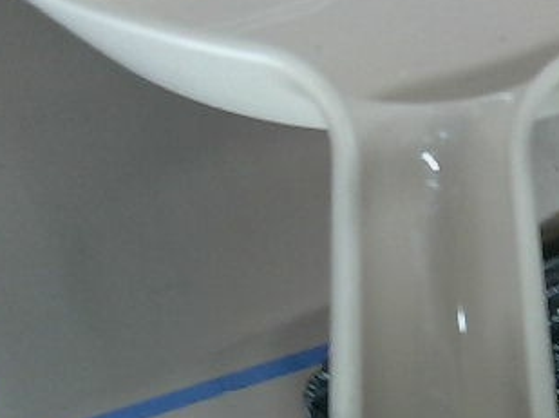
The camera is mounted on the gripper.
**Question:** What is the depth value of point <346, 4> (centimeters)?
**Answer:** 21.0 cm

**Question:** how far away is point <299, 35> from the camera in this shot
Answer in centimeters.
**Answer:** 20.9 cm

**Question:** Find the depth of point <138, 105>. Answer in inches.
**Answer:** 17.6 in

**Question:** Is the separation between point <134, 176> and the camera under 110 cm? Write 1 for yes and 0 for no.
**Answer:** 1

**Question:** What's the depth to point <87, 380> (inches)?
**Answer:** 17.9 in

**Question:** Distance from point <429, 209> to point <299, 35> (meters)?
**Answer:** 0.082 m

